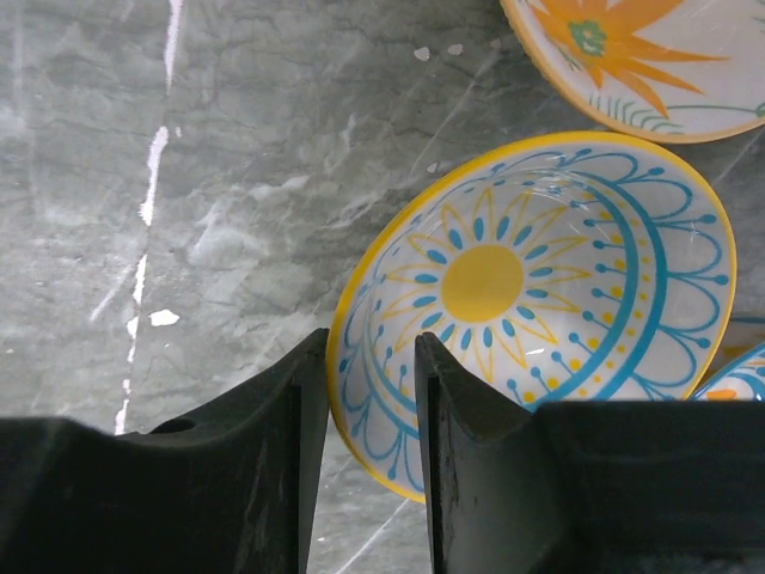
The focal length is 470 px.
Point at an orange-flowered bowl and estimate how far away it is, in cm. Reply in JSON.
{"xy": [634, 49], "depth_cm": 13.7}
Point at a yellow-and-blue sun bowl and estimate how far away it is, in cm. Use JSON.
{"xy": [538, 288], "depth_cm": 17.3}
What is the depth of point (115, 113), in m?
0.13
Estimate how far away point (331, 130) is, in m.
0.15
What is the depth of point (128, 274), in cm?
15.3
